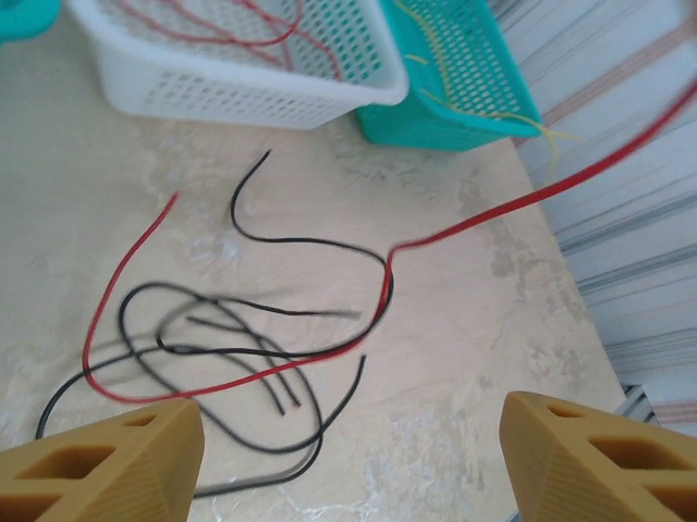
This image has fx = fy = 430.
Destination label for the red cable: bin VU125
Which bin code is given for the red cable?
VU125
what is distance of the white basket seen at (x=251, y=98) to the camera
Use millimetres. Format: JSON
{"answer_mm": 317}
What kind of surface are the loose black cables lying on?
A pale, mottled tabletop.
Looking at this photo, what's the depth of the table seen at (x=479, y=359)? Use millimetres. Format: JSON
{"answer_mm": 469}
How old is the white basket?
Can't tell from the photo.
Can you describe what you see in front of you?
Several black cables and a red one lie loosely across a pale, mottled tabletop, with the red one stretching up to the right. Behind them are a white basket holding red cables and a teal basket with something thin and yellow in it. Your two tan gripper fingers show at the bottom corners.
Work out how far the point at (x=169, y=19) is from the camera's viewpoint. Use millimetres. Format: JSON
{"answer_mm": 374}
